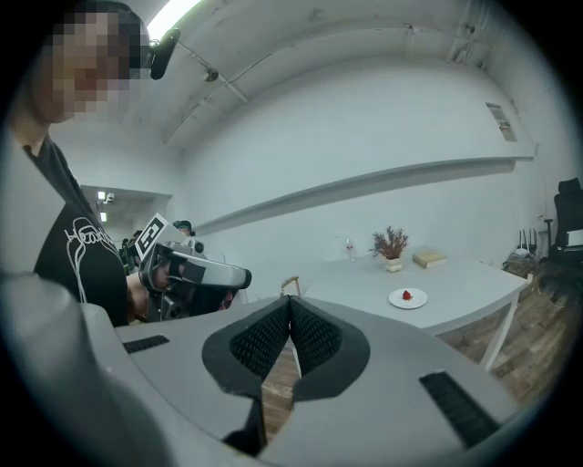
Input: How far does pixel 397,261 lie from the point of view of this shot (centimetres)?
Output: Roughly 68.2 centimetres from the viewpoint.
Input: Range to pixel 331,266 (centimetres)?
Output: It's about 116.5 centimetres away.
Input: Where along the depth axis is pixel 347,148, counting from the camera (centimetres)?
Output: It's about 108.2 centimetres away.
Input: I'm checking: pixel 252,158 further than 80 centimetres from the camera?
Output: yes
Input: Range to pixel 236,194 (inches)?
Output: Estimated at 62.4 inches.
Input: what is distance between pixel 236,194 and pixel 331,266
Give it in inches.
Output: Around 52.8 inches, point to point.
